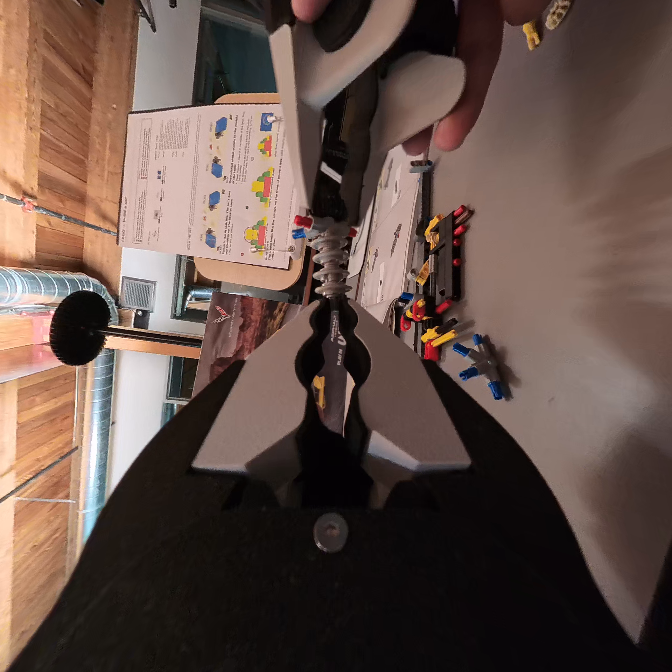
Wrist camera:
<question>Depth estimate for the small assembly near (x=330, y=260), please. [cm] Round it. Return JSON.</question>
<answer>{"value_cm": 14}</answer>
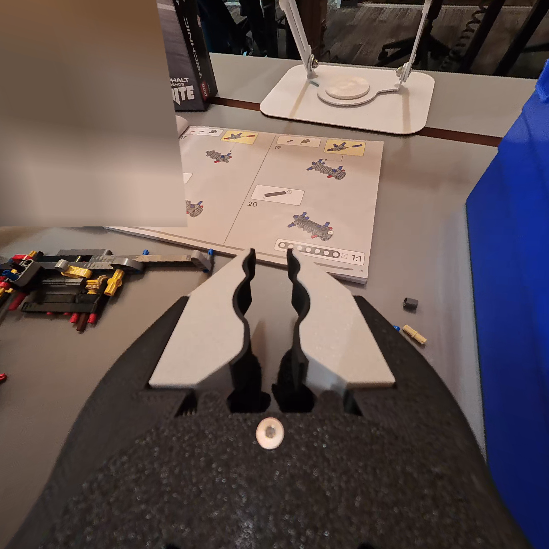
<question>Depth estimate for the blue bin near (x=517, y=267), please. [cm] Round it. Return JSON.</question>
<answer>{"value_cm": 14}</answer>
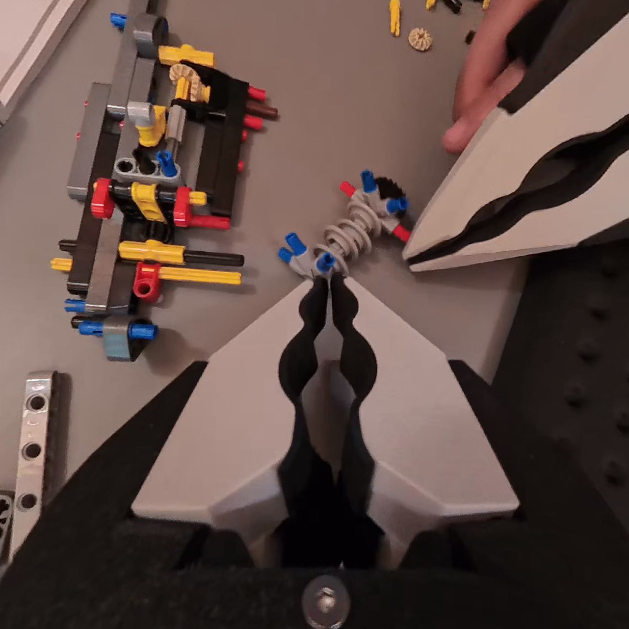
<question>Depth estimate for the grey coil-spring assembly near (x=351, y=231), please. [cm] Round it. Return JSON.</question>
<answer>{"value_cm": 16}</answer>
